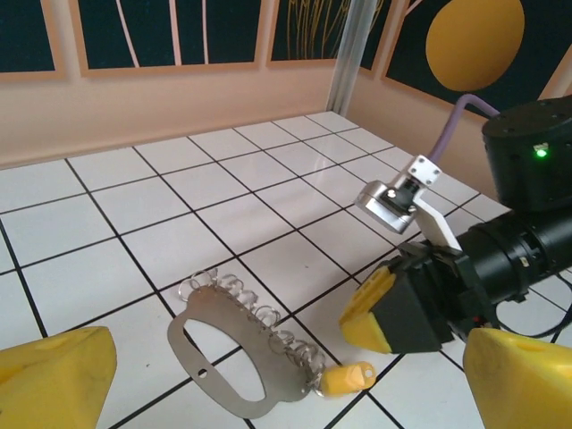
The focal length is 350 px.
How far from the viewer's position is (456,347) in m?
0.371

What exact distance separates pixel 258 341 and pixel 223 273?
94mm

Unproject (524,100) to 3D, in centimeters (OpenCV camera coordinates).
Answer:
(43.4, -21.0, 63.3)

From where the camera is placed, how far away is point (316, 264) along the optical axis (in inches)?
17.19

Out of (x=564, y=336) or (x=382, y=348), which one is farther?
(x=564, y=336)

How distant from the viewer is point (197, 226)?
0.453 meters

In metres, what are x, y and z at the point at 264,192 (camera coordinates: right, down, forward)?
(-0.031, -0.036, 0.539)

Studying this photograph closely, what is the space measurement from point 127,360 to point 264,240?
21.0 cm

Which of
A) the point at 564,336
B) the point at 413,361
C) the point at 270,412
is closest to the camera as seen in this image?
the point at 270,412

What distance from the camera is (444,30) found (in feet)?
2.279

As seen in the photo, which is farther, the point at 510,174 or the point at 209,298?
the point at 209,298

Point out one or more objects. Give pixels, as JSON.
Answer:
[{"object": "keyring", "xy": [268, 371]}]

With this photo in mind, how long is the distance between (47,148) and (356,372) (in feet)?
1.770

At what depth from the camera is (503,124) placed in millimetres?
245

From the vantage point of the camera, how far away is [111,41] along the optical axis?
517 mm

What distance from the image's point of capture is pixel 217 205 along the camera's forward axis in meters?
0.495

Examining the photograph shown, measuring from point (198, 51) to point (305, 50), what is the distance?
265mm

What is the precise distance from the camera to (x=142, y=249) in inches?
15.92
